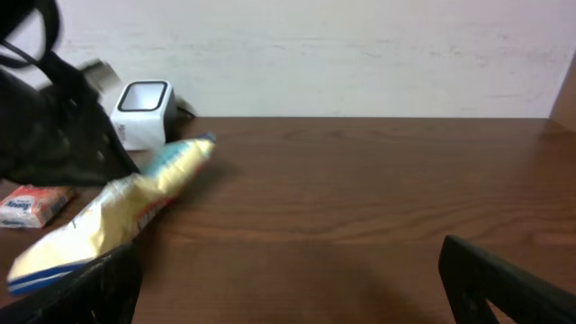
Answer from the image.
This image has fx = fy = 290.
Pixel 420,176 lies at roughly 419 mm from the camera.
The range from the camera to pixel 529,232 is 323 mm.
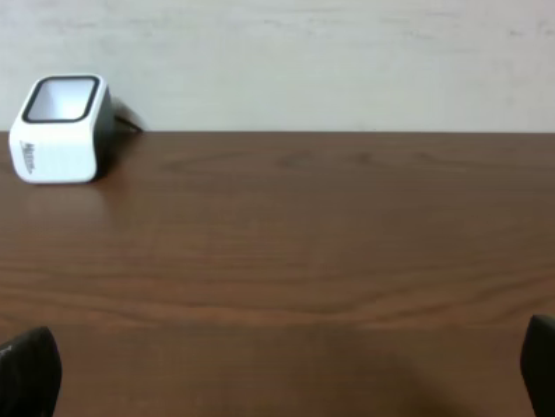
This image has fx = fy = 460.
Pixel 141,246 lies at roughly 398 mm from the camera.
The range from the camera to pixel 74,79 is 525 mm.
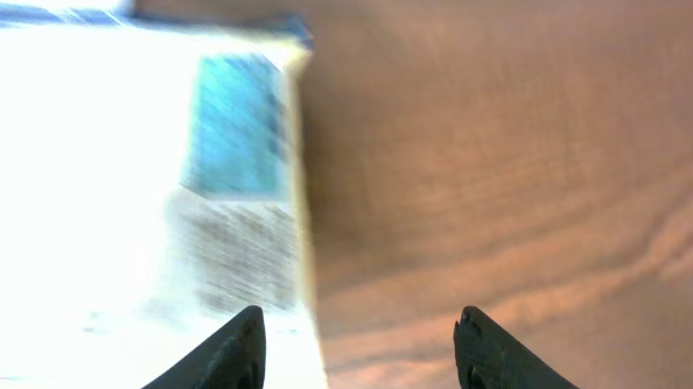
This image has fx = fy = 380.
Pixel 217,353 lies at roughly 73 mm from the camera.
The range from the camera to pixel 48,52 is 168 mm.
